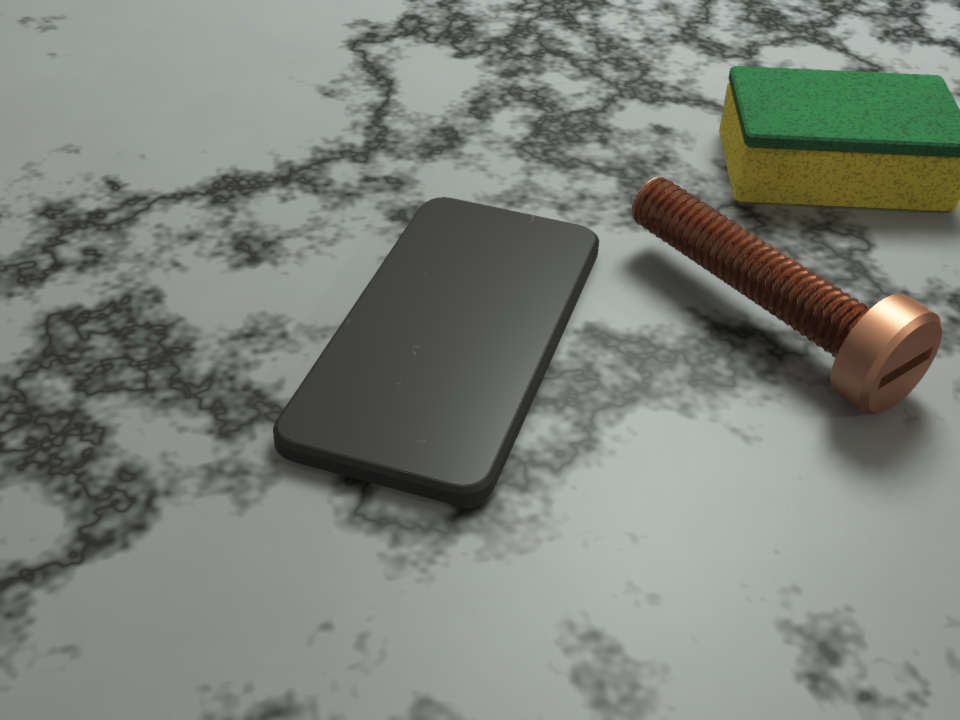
the phone at column 441, row 352 depth from viewpoint	40.0 centimetres
depth to the sponge at column 841, row 139	46.6 centimetres
depth at the bolt at column 802, row 299	40.1 centimetres
camera depth of the spot at column 357, row 281	44.1 centimetres
the spot at column 431, row 46 observed depth	58.3 centimetres
nearest to cam (the spot at column 831, row 202|the spot at column 273, row 32)	The spot at column 831, row 202
distance the phone at column 441, row 352 to the bolt at column 802, row 299	11.9 centimetres
